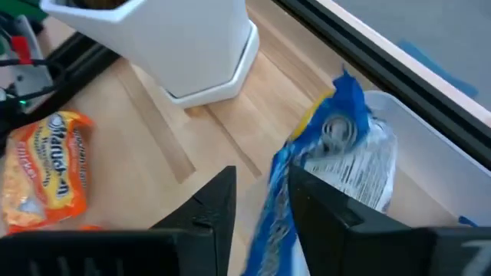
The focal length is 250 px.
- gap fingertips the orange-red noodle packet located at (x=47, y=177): 26.6 cm
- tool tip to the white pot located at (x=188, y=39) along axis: 9.6 cm
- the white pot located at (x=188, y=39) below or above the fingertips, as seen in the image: above
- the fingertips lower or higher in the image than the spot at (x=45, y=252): higher
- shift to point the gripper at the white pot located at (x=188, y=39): left 5.0 cm; up 5.9 cm
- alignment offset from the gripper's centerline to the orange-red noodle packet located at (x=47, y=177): left 21.7 cm; down 7.5 cm
